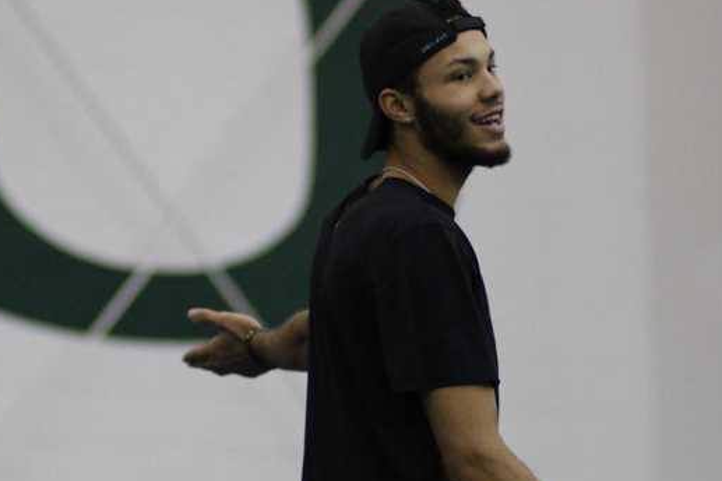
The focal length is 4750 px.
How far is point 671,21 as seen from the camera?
18.2 m

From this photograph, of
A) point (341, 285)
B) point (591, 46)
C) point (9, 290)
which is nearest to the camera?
point (341, 285)

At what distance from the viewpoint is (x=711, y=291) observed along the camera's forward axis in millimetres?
17909

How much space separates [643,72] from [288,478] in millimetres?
2764

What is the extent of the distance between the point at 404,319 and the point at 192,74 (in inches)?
395

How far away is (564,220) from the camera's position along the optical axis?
17.7 metres

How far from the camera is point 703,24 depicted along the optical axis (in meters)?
18.1

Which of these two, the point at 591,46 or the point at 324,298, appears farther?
the point at 591,46

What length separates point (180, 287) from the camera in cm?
1584

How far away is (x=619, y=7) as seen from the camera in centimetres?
1818

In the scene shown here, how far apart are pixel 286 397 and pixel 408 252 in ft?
33.0

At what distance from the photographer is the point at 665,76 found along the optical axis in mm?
18167

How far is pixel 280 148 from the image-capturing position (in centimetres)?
1635

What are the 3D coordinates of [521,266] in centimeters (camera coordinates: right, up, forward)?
(59, -9, 1743)

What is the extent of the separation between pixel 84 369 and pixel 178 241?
2.18 feet

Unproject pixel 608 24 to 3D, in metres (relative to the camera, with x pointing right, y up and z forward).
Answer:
(0.94, 0.82, 18.10)

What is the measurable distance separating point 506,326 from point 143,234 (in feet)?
6.66

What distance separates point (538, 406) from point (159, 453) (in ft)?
7.00

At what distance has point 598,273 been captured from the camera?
17818 millimetres

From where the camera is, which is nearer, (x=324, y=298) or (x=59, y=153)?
(x=324, y=298)

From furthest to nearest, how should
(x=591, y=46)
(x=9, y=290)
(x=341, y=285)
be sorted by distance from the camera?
(x=591, y=46) → (x=9, y=290) → (x=341, y=285)

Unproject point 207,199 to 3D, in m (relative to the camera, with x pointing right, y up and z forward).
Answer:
(-0.52, 0.14, 15.98)
